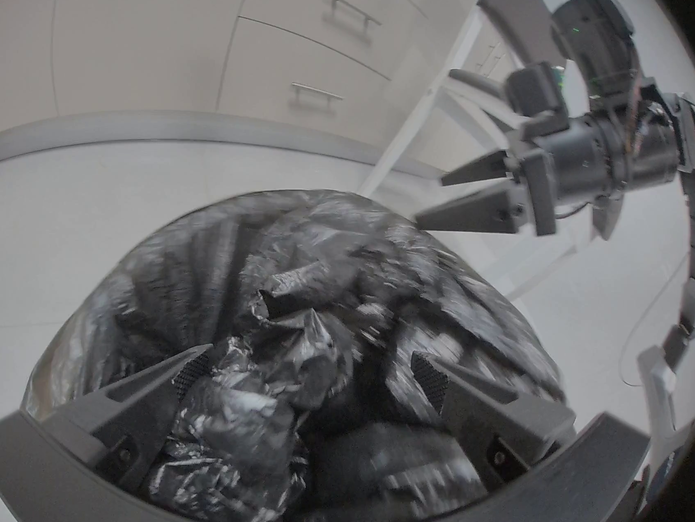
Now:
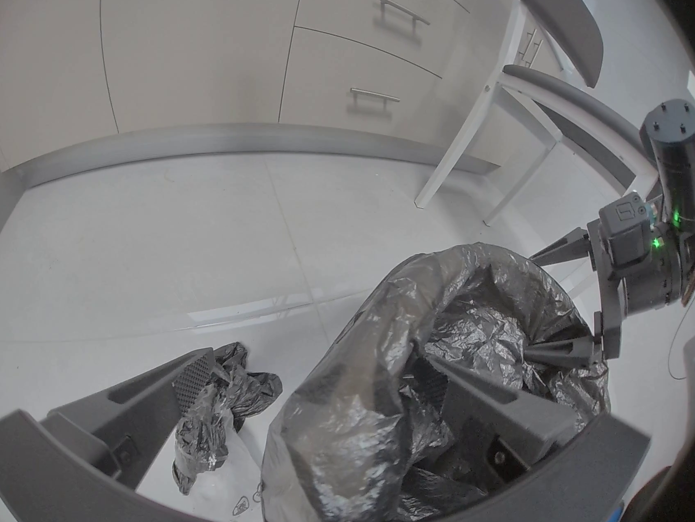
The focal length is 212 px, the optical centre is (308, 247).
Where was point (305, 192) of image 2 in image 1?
[236, 184]
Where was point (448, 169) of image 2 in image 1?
[387, 168]
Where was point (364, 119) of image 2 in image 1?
[306, 115]
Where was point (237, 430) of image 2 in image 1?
hidden
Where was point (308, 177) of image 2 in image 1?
[243, 170]
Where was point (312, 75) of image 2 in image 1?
[253, 66]
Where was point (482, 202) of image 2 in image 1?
[425, 204]
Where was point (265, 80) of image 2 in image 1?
[204, 69]
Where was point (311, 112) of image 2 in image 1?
[250, 103]
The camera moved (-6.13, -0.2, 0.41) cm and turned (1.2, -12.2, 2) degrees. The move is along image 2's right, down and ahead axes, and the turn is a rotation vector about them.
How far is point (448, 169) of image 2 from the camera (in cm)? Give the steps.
In image 1: (387, 168)
Lens distortion: too large to triangulate
Estimated depth ≈ 46.7 cm
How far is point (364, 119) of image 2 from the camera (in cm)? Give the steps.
In image 1: (306, 115)
Lens distortion: too large to triangulate
Estimated depth ≈ 52.7 cm
